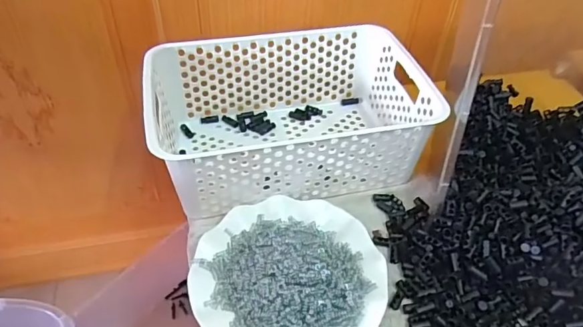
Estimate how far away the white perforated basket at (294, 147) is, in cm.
54.0
